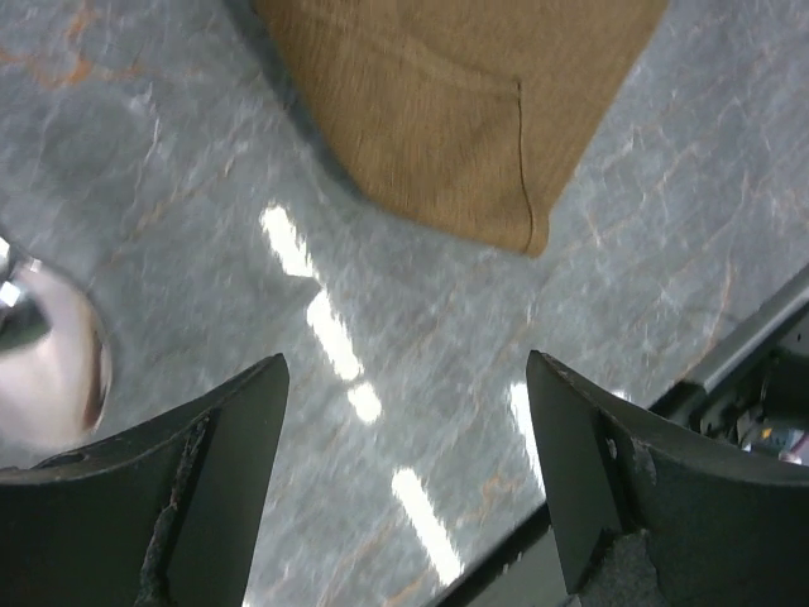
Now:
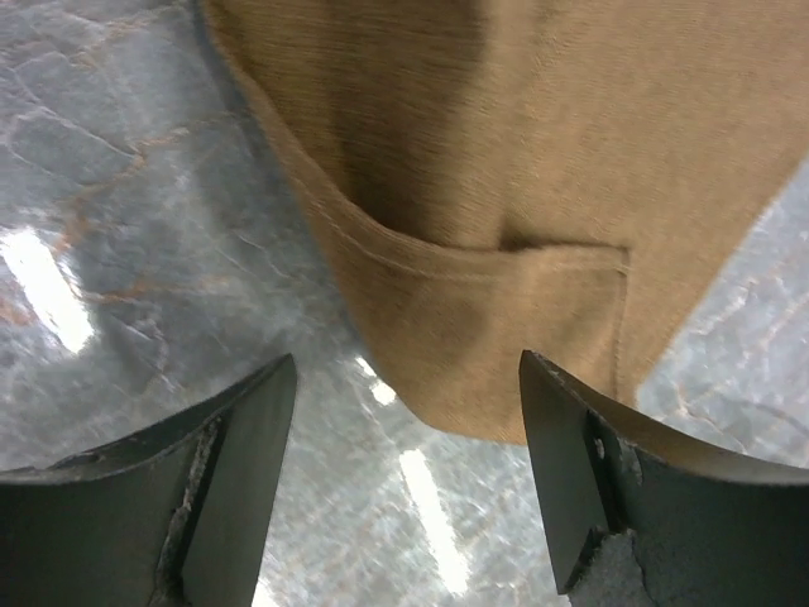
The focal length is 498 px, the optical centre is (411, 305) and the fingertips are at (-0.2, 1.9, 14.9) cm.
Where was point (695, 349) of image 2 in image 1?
[597, 183]
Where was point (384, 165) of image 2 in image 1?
out of view
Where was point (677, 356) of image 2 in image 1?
[581, 187]
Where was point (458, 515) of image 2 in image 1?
[412, 309]
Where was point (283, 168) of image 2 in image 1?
out of view
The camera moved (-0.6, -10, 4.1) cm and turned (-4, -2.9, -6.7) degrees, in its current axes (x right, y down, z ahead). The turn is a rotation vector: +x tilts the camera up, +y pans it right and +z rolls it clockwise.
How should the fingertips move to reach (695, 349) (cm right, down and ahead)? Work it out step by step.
In image 1: (597, 183)
Lens distortion: small
Corrected for the turn = (597, 183) rotated by (4, 2.9, 6.7) degrees = (646, 168)
Parallax in y = 168 − 349 = -181 px
Pixels from centre = 168 − 305 = -137 px
Depth = (focal length × move down − pixels from centre × move ahead) ÷ parallax = (498 × (-10) − (-137) × 4.1) ÷ (-181) = (-4980 − (-561.7)) ÷ (-181) = -4418.3 ÷ (-181) = 24.4 cm
Right of the camera ≈ 14.1 cm
Down from the camera ≈ 2.2 cm
Offset = (right, down, depth) − fingertips = (14.1, 2.2, 24.4) − (-0.2, 1.9, 14.9) = (14.3, 0.3, 9.5) cm
Would the fingertips close on that exact spot? no
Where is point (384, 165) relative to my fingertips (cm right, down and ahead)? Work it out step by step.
In image 1: out of view, so can't triangulate
Depth ≈ 13.5 cm
Right of the camera = (x − centre x) × depth ÷ focal length = (384 − 411) × 13.5 ÷ 498 = -0.7 cm
Down from the camera = (y − centre y) × depth ÷ focal length = (165 − 305) × 13.5 ÷ 498 = -3.8 cm
Offset = (right, down, depth) − fingertips = (-0.7, -3.8, 13.5) − (-0.2, 1.9, 14.9) = (-0.5, -5.7, -1.4) cm
Would the fingertips close on that exact spot? no
